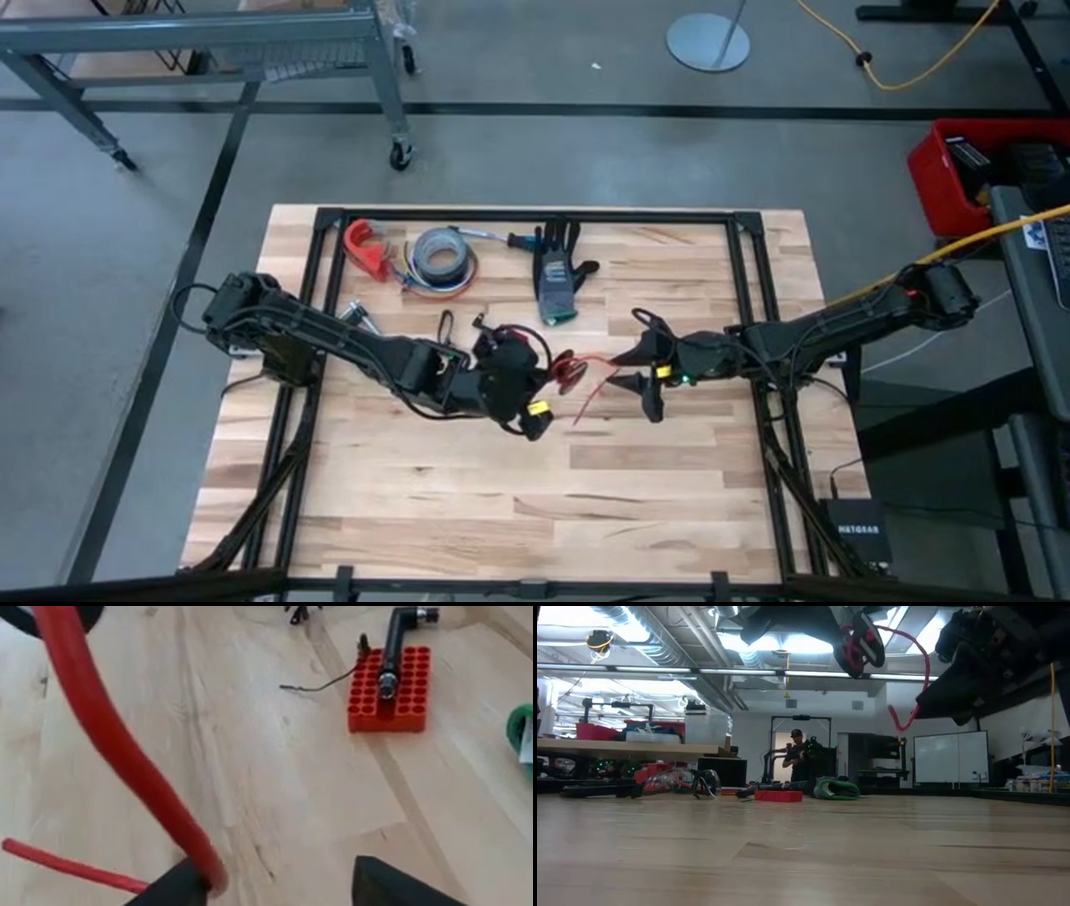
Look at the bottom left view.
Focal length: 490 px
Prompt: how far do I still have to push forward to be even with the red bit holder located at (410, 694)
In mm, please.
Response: 197 millimeters

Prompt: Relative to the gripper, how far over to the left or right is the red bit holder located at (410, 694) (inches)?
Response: Right by 3.7 inches

